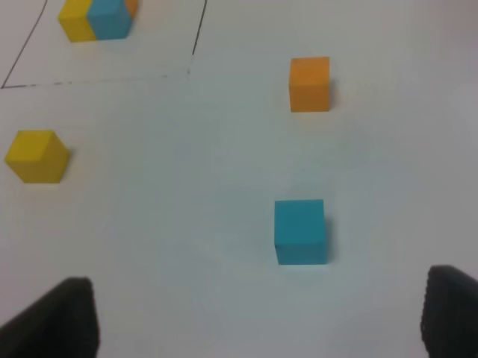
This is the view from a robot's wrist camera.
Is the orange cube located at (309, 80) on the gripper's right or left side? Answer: right
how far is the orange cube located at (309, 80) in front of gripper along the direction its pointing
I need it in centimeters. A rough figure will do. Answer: 36
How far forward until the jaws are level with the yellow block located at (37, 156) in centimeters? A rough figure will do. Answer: 32
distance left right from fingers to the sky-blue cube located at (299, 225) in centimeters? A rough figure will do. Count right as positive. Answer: +5
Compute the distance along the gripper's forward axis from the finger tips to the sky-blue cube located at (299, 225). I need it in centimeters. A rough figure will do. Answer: 22
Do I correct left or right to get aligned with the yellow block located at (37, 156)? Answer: left
